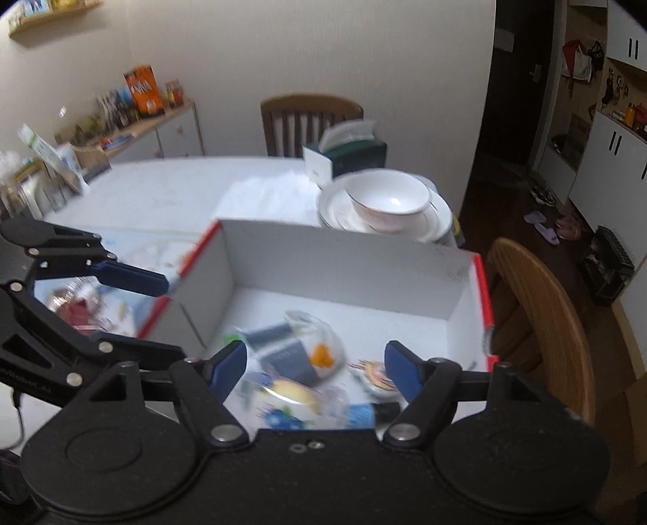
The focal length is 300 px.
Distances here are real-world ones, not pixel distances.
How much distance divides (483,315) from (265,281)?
0.25 metres

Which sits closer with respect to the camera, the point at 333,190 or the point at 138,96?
the point at 333,190

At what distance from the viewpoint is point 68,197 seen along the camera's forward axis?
2.086ft

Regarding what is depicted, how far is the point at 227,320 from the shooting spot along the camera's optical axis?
1.155 ft

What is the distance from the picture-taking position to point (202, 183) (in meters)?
0.61

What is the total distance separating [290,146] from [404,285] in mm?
1145

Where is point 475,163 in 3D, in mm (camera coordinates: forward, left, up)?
(2315, -1430, 1015)

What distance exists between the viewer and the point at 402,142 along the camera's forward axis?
117.1 cm

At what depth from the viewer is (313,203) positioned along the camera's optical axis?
524mm

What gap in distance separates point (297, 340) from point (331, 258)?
9.7 centimetres

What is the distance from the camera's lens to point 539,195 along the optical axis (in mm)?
1961

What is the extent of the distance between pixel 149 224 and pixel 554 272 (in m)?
1.99

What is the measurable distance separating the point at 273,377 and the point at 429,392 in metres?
0.20

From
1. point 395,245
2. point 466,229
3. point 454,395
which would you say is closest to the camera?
point 454,395

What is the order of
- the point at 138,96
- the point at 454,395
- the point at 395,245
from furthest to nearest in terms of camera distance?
the point at 138,96, the point at 395,245, the point at 454,395

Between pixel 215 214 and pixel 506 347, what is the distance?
570 mm

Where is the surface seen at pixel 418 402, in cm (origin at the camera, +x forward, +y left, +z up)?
(7.1, -2.6, -3.3)

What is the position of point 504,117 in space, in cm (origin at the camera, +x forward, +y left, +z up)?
(209.9, -173.3, 146.9)

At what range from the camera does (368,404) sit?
0.25 meters

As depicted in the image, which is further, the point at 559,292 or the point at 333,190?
the point at 333,190

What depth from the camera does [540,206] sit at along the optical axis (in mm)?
1888

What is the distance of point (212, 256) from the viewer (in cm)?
31.5

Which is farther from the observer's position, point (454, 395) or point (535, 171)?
point (535, 171)
